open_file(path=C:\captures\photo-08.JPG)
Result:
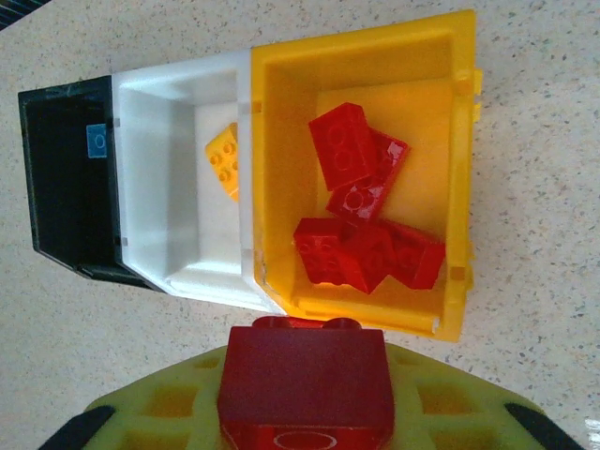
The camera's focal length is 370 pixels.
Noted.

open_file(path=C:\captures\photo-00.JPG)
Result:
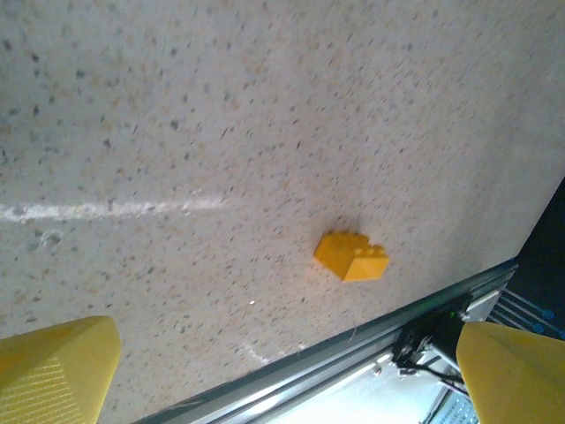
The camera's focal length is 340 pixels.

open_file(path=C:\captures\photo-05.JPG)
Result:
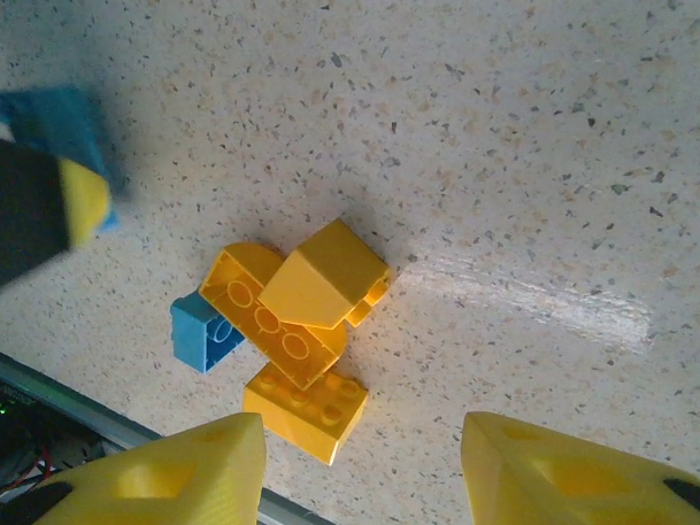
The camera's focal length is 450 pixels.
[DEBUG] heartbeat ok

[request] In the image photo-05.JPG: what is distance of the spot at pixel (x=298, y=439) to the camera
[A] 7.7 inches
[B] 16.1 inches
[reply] A
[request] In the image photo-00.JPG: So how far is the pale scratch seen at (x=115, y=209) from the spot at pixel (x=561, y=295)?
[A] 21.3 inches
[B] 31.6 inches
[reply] B
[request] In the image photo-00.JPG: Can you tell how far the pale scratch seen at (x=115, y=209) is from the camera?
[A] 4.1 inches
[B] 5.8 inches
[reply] B
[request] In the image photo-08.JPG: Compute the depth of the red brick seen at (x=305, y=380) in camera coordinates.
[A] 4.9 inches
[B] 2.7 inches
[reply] B
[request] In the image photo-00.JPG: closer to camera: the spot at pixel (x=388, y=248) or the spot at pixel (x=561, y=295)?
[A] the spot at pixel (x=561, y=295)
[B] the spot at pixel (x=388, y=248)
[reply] B
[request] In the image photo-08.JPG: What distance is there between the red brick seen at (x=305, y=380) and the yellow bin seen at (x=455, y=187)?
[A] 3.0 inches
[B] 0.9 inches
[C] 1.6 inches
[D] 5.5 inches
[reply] D
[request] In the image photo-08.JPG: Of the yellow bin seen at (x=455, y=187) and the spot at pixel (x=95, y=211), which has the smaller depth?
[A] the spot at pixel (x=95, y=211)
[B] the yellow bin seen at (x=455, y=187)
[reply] B
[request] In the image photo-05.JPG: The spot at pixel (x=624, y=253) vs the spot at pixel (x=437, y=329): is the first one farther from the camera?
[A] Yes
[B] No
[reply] B
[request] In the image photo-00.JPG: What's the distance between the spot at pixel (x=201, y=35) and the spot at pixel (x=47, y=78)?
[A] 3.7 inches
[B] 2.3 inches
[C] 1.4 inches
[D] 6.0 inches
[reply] B
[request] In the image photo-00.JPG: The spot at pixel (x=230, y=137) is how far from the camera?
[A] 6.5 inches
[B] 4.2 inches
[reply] A
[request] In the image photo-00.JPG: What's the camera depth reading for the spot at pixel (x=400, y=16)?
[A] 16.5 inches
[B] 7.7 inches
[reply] B
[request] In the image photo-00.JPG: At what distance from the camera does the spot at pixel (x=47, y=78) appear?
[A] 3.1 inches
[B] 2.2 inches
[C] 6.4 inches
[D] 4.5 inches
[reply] D
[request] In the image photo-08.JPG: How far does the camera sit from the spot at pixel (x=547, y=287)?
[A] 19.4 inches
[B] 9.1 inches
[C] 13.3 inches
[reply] B
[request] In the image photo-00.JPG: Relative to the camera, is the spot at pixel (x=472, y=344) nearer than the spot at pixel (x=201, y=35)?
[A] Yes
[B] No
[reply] A
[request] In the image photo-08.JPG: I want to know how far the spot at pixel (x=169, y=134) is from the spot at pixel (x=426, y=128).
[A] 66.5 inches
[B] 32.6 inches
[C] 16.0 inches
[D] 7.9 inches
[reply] D
